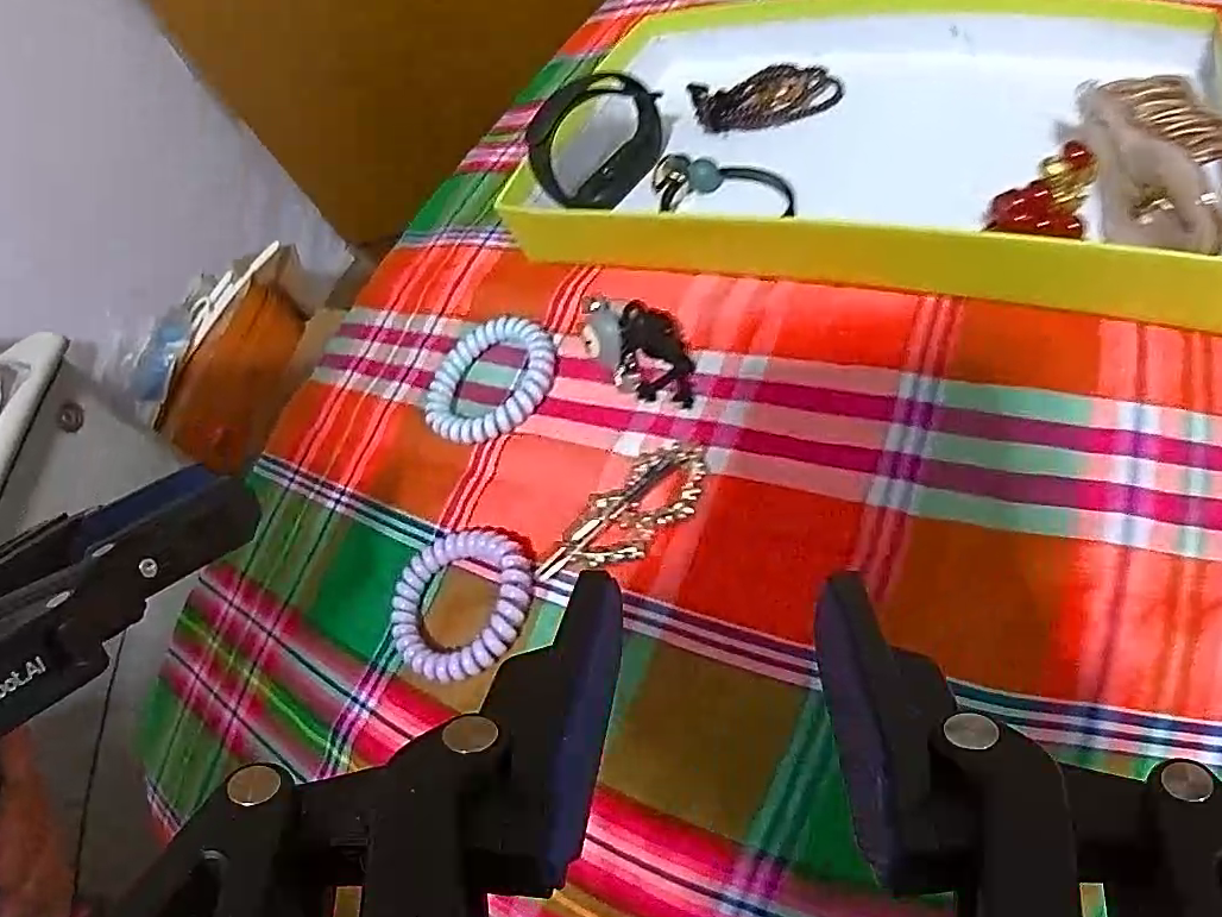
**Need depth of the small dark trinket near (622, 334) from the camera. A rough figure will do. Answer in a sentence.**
The camera depth at the small dark trinket near (622, 334) is 24 cm.

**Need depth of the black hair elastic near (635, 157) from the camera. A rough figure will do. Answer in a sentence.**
The camera depth at the black hair elastic near (635, 157) is 30 cm.

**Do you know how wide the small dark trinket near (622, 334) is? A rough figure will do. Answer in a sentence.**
Measured across, the small dark trinket near (622, 334) comes to 3 cm.

